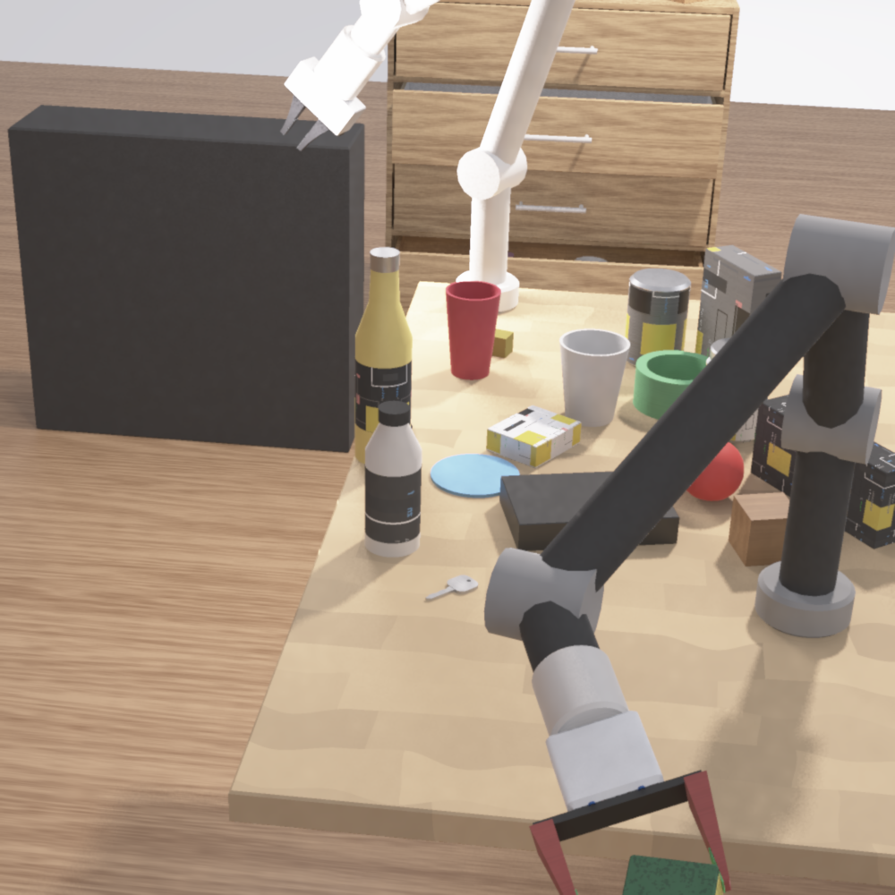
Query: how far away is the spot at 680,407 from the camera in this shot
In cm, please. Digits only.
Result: 117
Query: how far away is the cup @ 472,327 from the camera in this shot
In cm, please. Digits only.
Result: 186
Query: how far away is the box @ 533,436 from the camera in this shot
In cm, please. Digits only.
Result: 170
